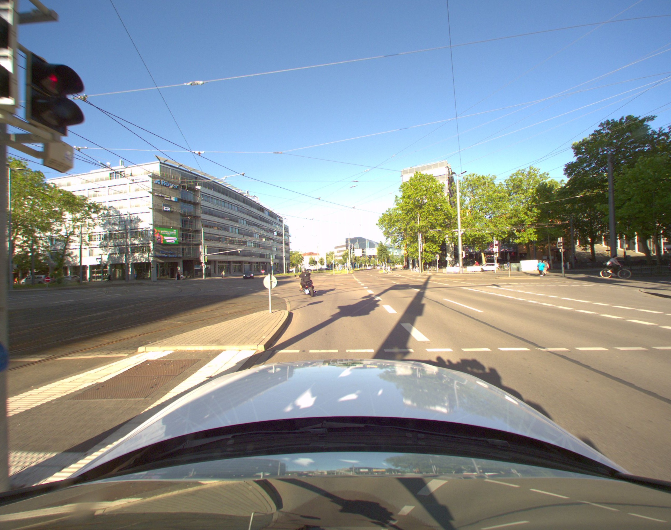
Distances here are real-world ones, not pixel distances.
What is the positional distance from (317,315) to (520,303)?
7727mm

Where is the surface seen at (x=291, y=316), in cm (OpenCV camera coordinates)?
(-149, 163, 774)

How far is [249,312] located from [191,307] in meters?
4.13

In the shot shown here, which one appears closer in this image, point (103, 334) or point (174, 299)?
point (103, 334)

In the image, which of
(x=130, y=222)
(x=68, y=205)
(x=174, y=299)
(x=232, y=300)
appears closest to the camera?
(x=232, y=300)

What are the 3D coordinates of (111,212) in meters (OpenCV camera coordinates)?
(-49.78, -10.88, 54.58)

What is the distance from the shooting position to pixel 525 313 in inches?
300

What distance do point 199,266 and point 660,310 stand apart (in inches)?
2776

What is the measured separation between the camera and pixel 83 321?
827 cm

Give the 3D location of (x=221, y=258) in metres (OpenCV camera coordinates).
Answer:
(-31.38, -1.19, 66.29)

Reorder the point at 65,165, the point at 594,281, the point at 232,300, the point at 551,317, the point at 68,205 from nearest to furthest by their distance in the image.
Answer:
the point at 65,165 < the point at 551,317 < the point at 232,300 < the point at 594,281 < the point at 68,205

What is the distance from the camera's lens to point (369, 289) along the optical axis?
1594 centimetres

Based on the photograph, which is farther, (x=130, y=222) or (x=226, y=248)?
(x=226, y=248)

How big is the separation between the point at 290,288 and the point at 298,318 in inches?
478

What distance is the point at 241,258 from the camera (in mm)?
75374

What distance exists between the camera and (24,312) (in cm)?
1133

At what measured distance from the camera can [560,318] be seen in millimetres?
6895

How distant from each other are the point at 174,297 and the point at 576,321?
1837 centimetres

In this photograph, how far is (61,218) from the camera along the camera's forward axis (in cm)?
3758

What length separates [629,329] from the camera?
5.76 metres

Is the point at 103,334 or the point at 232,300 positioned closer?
the point at 103,334

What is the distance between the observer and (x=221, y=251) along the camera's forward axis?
2623 inches

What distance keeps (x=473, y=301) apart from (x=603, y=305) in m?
4.14
